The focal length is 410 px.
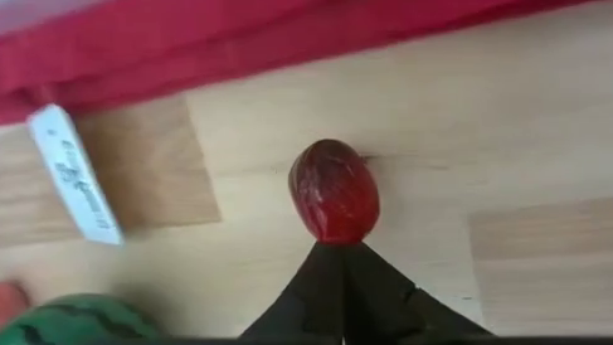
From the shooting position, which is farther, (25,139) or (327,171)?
(25,139)

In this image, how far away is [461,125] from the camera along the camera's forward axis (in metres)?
0.100

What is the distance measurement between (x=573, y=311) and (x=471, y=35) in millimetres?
74

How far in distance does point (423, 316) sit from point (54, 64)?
4.51 inches

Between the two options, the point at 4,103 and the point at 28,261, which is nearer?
the point at 4,103

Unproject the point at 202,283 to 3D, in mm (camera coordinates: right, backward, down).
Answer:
(-37, -142, 39)

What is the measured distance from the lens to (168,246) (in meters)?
0.142

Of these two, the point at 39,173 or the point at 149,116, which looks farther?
the point at 39,173

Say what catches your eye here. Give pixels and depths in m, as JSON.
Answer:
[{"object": "white label card", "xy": [73, 173], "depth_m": 0.132}, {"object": "dark red oval fruit", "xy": [334, 189], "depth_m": 0.099}]

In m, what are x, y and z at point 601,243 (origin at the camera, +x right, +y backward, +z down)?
(0.070, -0.097, 0.017)

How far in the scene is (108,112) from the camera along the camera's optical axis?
0.132 m

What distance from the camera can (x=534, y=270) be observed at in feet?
0.342

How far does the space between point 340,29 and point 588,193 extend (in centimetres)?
6.9

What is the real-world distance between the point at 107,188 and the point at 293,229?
0.070 metres

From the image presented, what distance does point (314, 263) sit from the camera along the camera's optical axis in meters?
0.086

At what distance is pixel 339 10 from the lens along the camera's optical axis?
0.094m

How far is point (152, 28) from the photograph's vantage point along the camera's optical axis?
0.356ft

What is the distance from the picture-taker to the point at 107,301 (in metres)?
0.136
